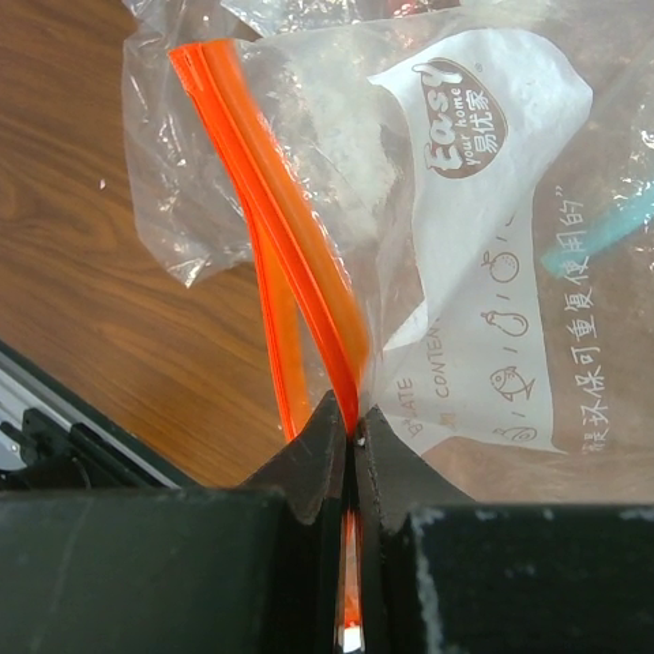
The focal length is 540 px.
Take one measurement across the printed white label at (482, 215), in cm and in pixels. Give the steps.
Actual size ≈ 20.8 cm
Endpoints: (480, 30), (485, 442)
Apparent size = √((485 - 480)² + (442 - 30)²) = 412 px
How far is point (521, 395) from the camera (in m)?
0.289
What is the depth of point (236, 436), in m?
0.442
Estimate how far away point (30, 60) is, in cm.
49.1
